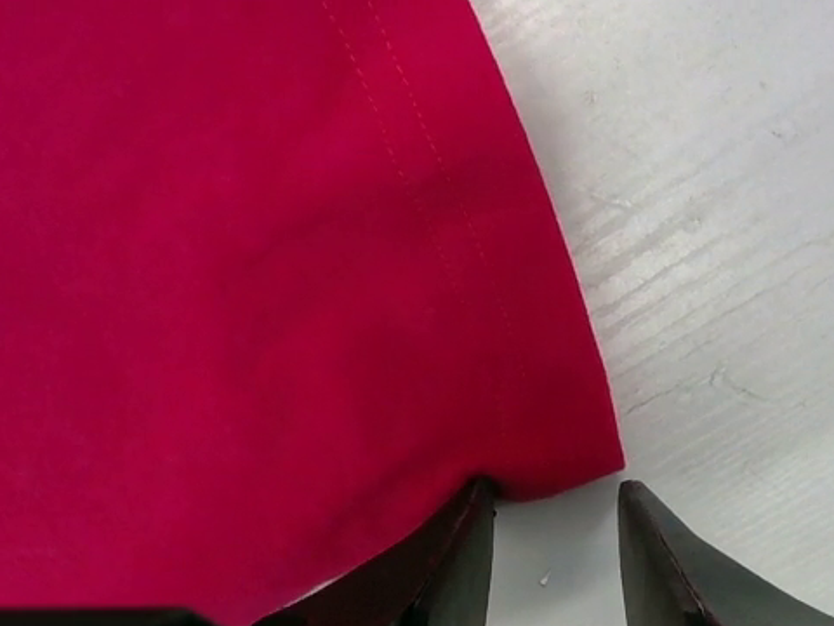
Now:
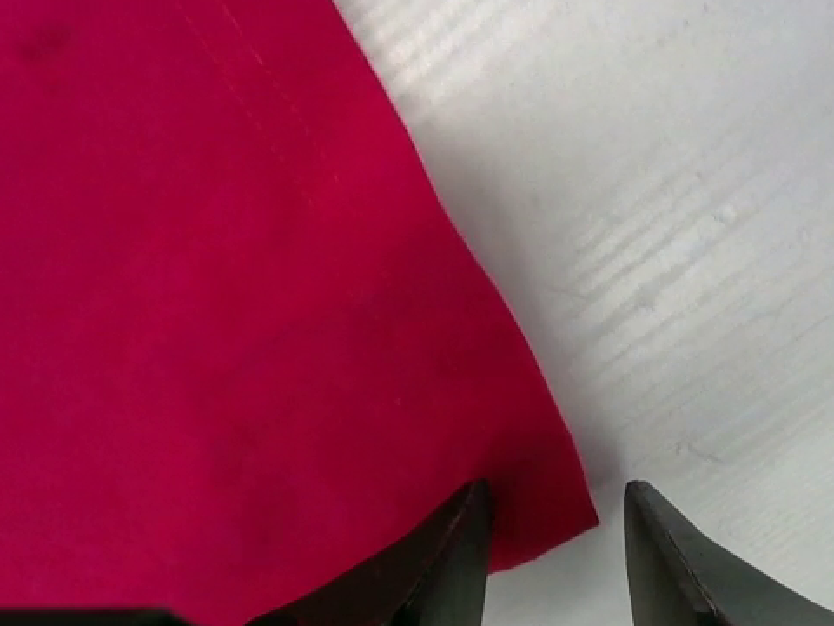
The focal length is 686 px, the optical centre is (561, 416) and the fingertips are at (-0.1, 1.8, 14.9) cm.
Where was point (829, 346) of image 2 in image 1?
out of view
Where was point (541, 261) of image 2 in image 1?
[592, 162]
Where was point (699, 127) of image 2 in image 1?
[767, 33]
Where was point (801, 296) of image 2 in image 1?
out of view
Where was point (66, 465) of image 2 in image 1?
[72, 343]
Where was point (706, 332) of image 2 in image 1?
[753, 256]
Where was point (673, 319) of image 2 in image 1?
[721, 238]
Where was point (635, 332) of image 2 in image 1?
[680, 250]
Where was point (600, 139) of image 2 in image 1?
[667, 35]
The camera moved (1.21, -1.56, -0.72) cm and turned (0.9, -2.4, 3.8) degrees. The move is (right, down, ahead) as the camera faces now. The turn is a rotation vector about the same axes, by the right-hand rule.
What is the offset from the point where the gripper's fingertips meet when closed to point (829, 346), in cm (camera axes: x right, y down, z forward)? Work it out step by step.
Match in image 1: out of view, so can't triangulate
Estimated depth ≈ 15.3 cm
Right of the camera = (x − centre x) × depth / focal length = (829 − 561) × 15.3 / 686 = 6.0 cm
Down from the camera = (y − centre y) × depth / focal length = (346 − 416) × 15.3 / 686 = -1.6 cm
Offset = (right, down, depth) − fingertips = (6.0, -1.6, 15.3) − (-0.1, 1.8, 14.9) = (6.1, -3.4, 0.4) cm
Is that point where the fingertips would close? no
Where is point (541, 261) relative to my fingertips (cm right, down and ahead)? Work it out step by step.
Match in image 1: (592, 162)
Lens distortion: small
Without the rotation = (592, 162) rotated by (-0.9, 2.4, -3.8) degrees = (604, 171)
Shift in y = 171 − 261 = -90 px
Pixels from centre = 171 − 416 = -245 px
Depth = (focal length × move down − pixels from centre × move ahead) / shift = (686 × (-1.56) − (-245) × (-0.72)) / (-90) = (-1070.16 − 176.4) / (-90) = -1246.56 / (-90) = 13.9 cm
Right of the camera = (x − centre x) × depth / focal length = (541 − 561) × 13.9 / 686 = -0.4 cm
Down from the camera = (y − centre y) × depth / focal length = (261 − 416) × 13.9 / 686 = -3.1 cm
Offset = (right, down, depth) − fingertips = (-0.4, -3.1, 13.9) − (-0.1, 1.8, 14.9) = (-0.3, -4.9, -1.0) cm
Is that point where the fingertips would close? no
